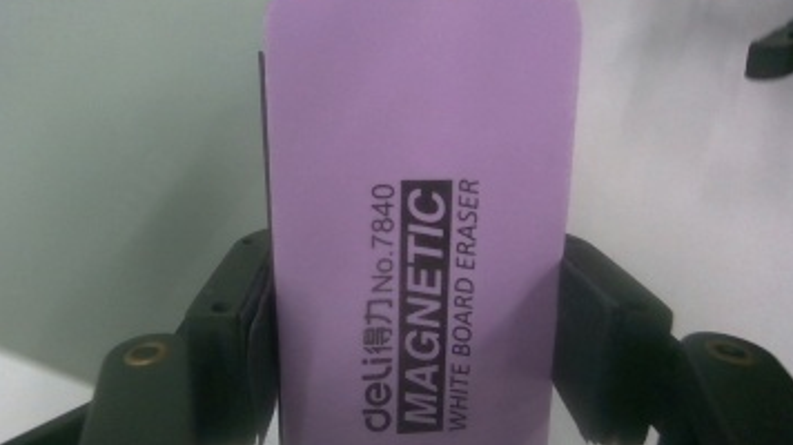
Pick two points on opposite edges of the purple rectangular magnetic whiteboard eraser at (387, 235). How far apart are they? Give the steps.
Actual size ≈ 4.9 cm
Endpoints: (272, 235), (562, 235)
Apparent size = 562 - 272 = 290 px
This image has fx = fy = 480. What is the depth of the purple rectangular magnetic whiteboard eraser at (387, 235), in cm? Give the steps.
Depth = focal length * actual size / apparent size = 480 * 4.9 / 290 = 8.1 cm
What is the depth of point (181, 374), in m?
0.063
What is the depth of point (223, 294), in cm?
7.5
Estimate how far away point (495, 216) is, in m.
0.080
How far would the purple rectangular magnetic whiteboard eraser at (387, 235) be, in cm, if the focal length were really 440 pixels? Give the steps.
Depth = focal length * actual size / apparent size = 440 * 4.9 / 290 = 7.4 cm
